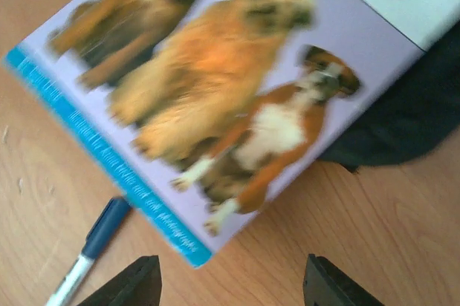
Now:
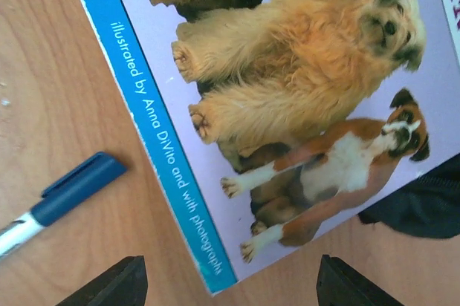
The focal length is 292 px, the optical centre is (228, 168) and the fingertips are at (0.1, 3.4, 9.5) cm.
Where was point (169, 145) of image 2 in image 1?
[125, 173]
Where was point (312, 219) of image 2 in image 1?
[259, 184]
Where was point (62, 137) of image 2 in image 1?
[87, 197]
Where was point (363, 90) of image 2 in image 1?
[262, 66]
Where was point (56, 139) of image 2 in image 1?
[84, 200]
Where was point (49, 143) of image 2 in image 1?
[80, 204]
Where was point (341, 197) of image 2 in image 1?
[281, 156]
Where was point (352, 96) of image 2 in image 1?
[255, 76]
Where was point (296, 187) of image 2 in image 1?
[233, 165]
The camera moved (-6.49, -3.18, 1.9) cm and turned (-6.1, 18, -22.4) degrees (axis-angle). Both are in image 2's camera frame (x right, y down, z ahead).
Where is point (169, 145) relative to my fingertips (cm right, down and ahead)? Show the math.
Same point in image 1: (125, 173)
Lens distortion: small
With the camera's turn undone = (125, 173) rotated by (6.1, -18, 22.4) degrees = (19, 73)
Parallax in x = 19 − 169 = -150 px
Pixels from centre = 19 − 228 = -209 px
Depth = (focal length × move right − pixels from centre × move ahead) ÷ parallax = (292 × (-6.49) − (-209) × 1.9) ÷ (-150) = (-1895.08 − (-397.1)) ÷ (-150) = -1497.98 ÷ (-150) = 10.0 cm
Right of the camera = (x − centre x) × depth ÷ focal length = (169 − 228) × 10.0 ÷ 292 = -2.0 cm
Down from the camera = (y − centre y) × depth ÷ focal length = (145 − 168) × 10.0 ÷ 292 = -0.8 cm
Offset = (right, down, depth) − fingertips = (-2.0, -0.8, 10.0) − (0.1, 3.4, 9.5) = (-2.1, -4.2, 0.5) cm
If I closed now, would that point be between the fingertips? no
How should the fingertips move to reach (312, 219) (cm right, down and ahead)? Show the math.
Same point in image 1: (259, 184)
Lens distortion: small
With the camera's turn undone = (259, 184) rotated by (6.1, -18, 22.4) degrees = (166, 146)
Parallax in x = 166 − 312 = -146 px
Pixels from centre = 166 − 228 = -62 px
Depth = (focal length × move right − pixels from centre × move ahead) ÷ parallax = (292 × (-6.49) − (-62) × 1.9) ÷ (-146) = (-1895.08 − (-117.8)) ÷ (-146) = -1777.28 ÷ (-146) = 12.2 cm
Right of the camera = (x − centre x) × depth ÷ focal length = (312 − 228) × 12.2 ÷ 292 = 3.5 cm
Down from the camera = (y − centre y) × depth ÷ focal length = (219 − 168) × 12.2 ÷ 292 = 2.1 cm
Offset = (right, down, depth) − fingertips = (3.5, 2.1, 12.2) − (0.1, 3.4, 9.5) = (3.4, -1.3, 2.7) cm
If I closed now, would that point be between the fingertips? no
